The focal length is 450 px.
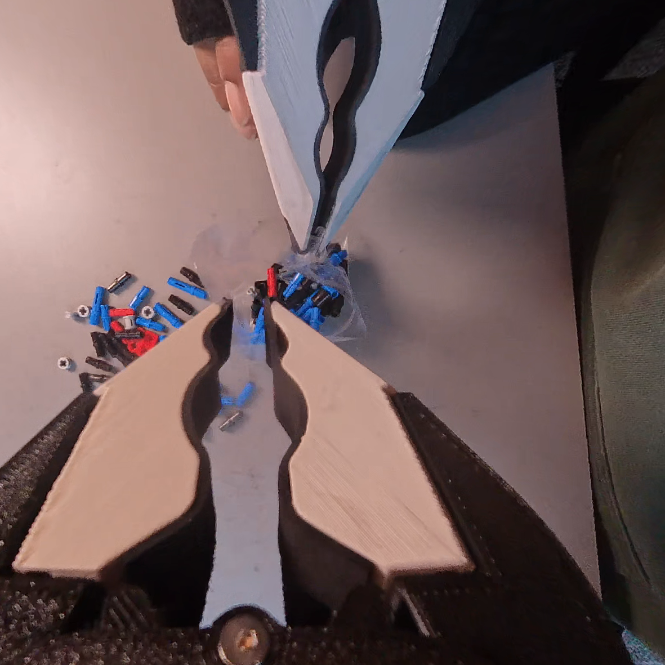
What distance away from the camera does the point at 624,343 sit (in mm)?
232

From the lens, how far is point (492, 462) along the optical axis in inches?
10.42

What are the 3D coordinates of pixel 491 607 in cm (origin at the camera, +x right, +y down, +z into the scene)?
(2.0, 3.6, 6.2)

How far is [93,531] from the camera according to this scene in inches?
2.42

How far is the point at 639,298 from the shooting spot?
0.743 feet

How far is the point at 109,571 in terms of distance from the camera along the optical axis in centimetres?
5.7

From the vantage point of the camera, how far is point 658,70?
0.275m

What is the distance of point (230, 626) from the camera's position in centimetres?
5.1

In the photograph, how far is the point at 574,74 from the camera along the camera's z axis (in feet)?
0.909

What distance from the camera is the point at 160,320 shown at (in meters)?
0.259

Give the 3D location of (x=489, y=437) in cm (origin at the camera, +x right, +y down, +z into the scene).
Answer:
(8.2, 5.9, 26.4)

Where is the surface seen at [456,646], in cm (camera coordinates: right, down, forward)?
(1.4, 3.9, 5.7)
